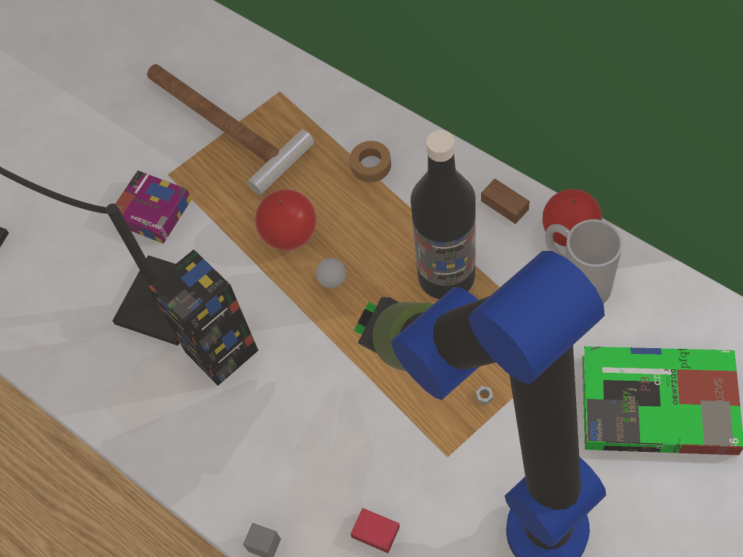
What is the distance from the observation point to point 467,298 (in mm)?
960

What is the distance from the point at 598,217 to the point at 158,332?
58.8 cm

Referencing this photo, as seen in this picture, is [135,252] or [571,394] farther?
[135,252]

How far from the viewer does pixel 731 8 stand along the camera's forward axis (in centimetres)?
140.3

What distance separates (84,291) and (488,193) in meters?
0.562

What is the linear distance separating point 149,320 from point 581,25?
781 mm

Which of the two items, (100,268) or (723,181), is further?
(723,181)

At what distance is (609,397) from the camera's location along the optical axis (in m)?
1.285

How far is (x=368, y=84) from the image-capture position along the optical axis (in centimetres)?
218.5

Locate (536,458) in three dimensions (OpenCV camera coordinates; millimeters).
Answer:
(151, 165, 982)

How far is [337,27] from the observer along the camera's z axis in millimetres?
2090

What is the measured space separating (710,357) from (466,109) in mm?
861

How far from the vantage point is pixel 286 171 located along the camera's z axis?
4.968ft

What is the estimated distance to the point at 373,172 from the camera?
1478 millimetres

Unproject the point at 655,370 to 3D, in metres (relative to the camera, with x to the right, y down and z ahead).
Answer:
(0.344, 0.112, 1.296)

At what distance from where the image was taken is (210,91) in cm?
159.5

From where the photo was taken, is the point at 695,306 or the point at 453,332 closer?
the point at 453,332

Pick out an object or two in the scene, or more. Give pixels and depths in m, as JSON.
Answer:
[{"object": "book", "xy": [662, 400], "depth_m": 1.277}]
